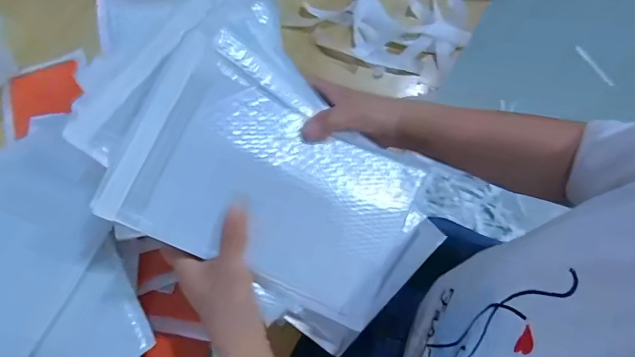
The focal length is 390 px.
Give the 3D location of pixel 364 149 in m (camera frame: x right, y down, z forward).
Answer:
(0.046, -0.029, 0.391)

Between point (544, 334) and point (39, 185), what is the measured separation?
545 millimetres

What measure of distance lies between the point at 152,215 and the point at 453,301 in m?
0.303

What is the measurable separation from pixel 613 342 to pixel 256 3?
40.0 centimetres

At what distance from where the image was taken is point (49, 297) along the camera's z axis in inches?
16.98

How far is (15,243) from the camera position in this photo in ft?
1.462

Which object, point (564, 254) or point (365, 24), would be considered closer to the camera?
point (564, 254)

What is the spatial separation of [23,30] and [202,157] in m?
0.648

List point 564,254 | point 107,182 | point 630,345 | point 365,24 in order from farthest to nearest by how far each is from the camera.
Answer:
point 365,24 > point 107,182 > point 564,254 > point 630,345

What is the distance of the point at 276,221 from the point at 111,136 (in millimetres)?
165

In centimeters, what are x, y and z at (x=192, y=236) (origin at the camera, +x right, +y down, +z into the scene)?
(-11.5, 5.3, 35.8)

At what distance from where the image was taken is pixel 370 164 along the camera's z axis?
1.270 feet

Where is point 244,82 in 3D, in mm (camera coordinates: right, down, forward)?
(-68, -90, 367)

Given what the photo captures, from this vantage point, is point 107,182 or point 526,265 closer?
point 526,265

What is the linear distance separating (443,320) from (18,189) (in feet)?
1.686

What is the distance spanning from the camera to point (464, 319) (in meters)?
0.350

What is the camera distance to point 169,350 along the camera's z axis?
16.89 inches

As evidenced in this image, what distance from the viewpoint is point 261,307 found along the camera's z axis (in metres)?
0.363

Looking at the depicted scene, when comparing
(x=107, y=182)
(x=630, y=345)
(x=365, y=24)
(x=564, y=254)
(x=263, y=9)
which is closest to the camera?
(x=630, y=345)

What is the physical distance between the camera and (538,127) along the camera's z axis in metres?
0.409

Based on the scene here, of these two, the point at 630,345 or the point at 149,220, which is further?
the point at 149,220

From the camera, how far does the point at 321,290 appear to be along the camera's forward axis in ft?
1.202

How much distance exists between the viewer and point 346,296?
1.206 feet
